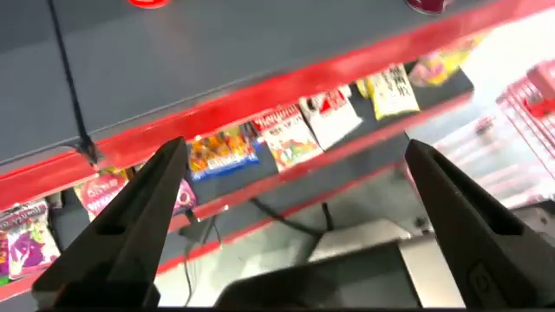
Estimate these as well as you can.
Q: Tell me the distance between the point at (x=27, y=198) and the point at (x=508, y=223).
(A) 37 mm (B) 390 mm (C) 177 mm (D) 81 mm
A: B
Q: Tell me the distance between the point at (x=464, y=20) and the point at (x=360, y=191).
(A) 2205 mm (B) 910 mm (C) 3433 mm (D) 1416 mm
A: B
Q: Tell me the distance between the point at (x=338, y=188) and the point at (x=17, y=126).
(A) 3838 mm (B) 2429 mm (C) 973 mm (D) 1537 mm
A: C
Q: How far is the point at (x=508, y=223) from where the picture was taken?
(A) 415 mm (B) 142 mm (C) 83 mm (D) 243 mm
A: C
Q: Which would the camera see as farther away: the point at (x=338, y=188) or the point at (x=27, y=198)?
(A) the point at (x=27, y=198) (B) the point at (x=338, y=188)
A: B
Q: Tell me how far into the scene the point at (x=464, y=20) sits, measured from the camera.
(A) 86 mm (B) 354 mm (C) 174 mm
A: B
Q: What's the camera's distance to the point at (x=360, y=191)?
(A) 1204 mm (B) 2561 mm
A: A
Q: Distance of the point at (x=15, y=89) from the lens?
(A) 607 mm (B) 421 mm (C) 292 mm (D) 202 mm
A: C
